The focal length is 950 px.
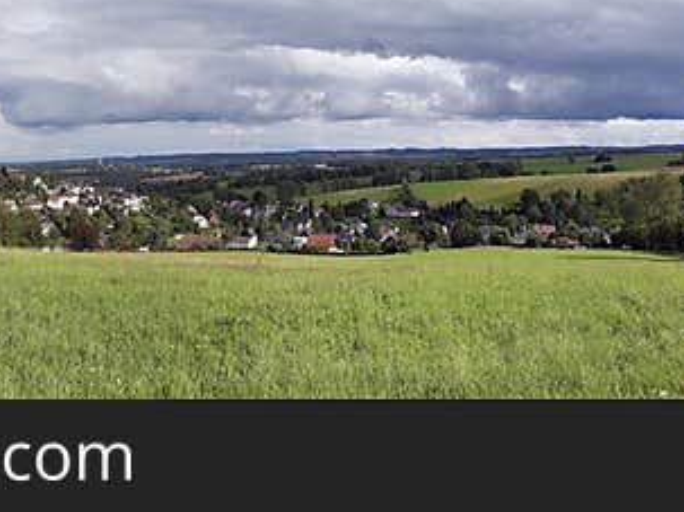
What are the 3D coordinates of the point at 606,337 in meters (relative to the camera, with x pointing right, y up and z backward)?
(2.51, -0.77, -8.87)

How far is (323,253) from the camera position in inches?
784

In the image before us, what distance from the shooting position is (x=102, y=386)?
26.2ft

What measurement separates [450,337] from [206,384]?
2366mm

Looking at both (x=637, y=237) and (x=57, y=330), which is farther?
(x=637, y=237)

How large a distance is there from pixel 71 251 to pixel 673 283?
10856 mm

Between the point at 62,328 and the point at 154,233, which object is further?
the point at 154,233

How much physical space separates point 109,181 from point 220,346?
63062mm

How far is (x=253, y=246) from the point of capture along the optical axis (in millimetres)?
23538

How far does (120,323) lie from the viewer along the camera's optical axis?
9468mm

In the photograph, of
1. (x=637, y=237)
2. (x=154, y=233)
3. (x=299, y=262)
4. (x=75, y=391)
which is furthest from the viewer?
(x=637, y=237)

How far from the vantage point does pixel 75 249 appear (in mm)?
19314

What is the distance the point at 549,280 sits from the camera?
11.5 metres

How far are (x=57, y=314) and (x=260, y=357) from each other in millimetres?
2558

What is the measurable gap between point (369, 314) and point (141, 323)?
2.24m

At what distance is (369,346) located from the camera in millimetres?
8811

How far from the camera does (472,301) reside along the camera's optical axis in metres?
10.2

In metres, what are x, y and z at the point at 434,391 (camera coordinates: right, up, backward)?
(0.76, -1.09, -7.65)

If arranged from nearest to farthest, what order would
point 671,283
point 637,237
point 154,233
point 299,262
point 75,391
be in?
point 75,391 → point 671,283 → point 299,262 → point 154,233 → point 637,237

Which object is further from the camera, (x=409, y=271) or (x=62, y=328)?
(x=409, y=271)

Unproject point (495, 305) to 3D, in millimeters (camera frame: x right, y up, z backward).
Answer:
(1638, -526, -9997)

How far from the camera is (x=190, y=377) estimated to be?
8169 mm
